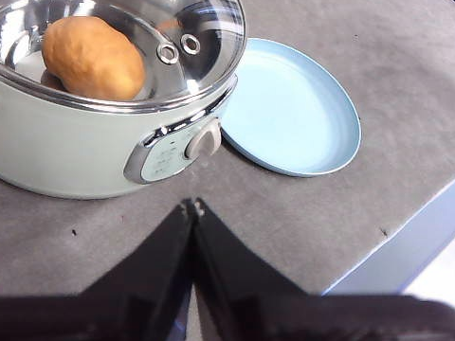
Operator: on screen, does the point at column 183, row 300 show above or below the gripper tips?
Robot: Below
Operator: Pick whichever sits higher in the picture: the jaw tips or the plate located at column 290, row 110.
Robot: The plate located at column 290, row 110
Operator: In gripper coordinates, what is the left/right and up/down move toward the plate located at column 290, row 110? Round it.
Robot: Right 12 centimetres, down 9 centimetres
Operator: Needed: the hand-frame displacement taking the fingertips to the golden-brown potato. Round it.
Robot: Left 8 centimetres, up 1 centimetre, forward 21 centimetres
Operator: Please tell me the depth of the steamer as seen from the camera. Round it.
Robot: ~27 centimetres
